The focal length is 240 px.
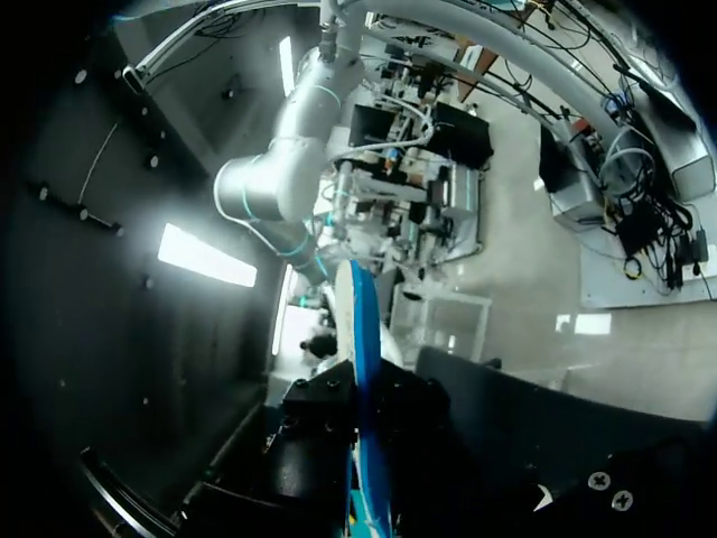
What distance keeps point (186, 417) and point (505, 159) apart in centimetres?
460.0

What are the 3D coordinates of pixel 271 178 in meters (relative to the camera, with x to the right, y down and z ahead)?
(-0.142, -0.147, 0.322)

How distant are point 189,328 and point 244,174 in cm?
308.4

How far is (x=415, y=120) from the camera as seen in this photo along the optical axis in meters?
1.755

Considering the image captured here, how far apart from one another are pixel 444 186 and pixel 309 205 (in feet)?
5.408

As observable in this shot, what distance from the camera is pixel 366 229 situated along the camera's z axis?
4.059 meters

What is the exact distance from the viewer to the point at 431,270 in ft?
8.632

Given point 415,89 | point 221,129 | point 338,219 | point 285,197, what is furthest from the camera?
point 415,89

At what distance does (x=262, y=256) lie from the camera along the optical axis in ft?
14.483

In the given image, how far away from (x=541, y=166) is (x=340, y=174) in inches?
58.19

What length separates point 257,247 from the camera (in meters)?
4.061

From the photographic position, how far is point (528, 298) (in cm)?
107.9

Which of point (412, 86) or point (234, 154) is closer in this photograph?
point (234, 154)

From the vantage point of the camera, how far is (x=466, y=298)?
1447 mm

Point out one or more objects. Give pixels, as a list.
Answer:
- insole (361, 359)

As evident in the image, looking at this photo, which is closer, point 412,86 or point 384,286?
point 384,286

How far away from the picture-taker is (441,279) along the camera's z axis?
232.7 centimetres

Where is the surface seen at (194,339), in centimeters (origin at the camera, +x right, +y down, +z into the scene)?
(-231.8, 86.9, 253.6)
